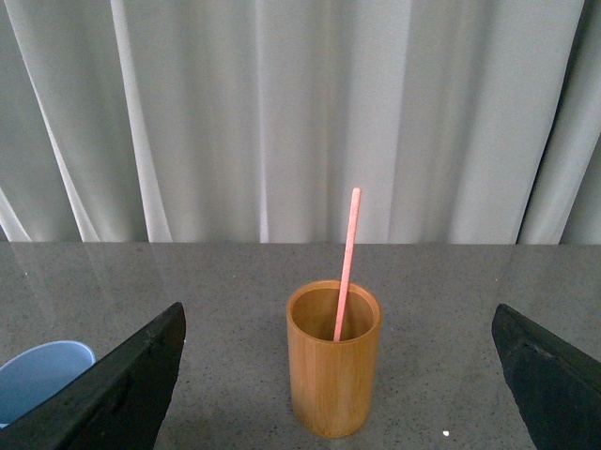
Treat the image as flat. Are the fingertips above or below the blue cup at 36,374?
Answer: In the image, the fingertips are above the blue cup at 36,374.
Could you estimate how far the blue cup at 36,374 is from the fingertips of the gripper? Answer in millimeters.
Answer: Something like 327 millimeters.
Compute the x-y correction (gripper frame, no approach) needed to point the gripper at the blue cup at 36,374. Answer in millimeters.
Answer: Shift 231 millimeters left and 191 millimeters down.
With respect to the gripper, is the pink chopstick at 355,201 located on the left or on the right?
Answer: Right, as far as I can tell.
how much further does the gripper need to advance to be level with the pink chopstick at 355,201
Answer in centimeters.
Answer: 23.5 centimeters.
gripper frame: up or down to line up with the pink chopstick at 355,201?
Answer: Move the gripper down.
